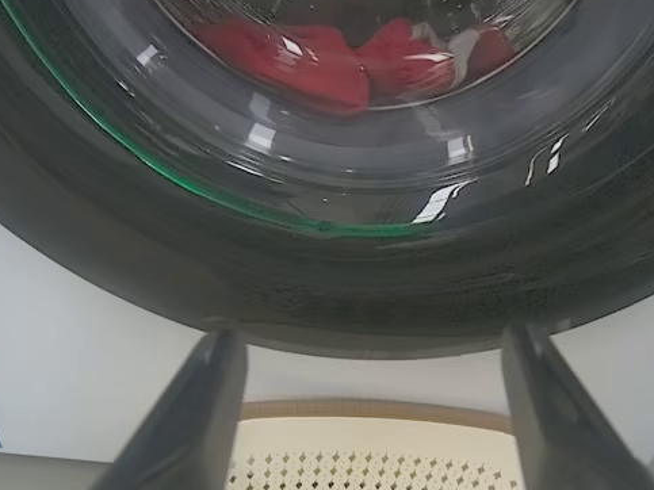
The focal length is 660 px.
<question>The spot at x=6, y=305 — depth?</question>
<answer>421 millimeters.</answer>
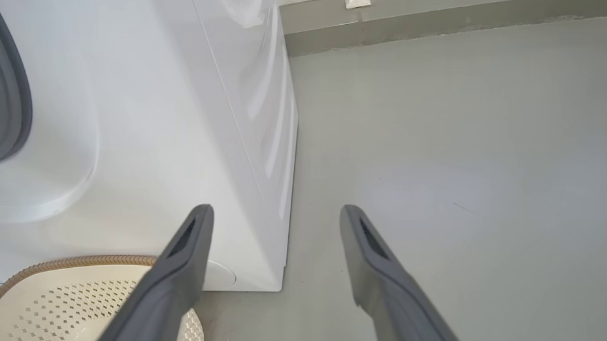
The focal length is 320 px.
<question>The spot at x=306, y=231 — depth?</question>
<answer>541 millimeters.</answer>
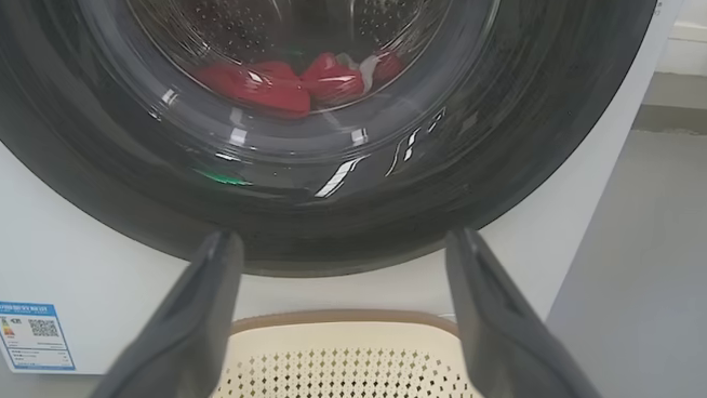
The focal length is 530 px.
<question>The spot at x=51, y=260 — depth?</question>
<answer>473 millimeters.</answer>
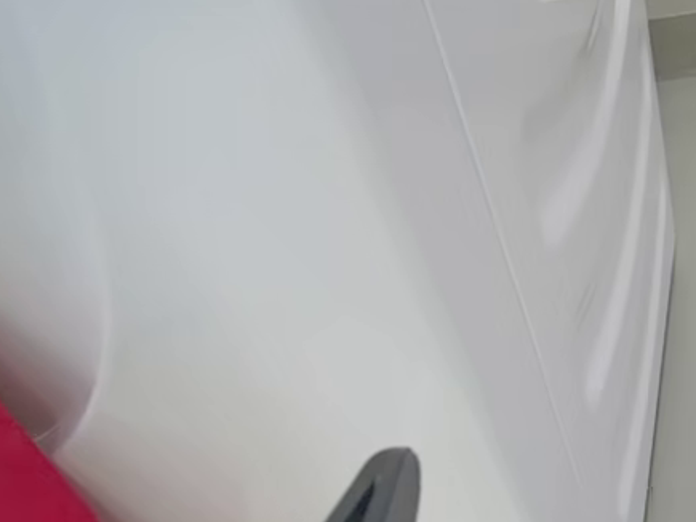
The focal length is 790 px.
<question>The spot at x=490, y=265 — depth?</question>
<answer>255 millimeters.</answer>
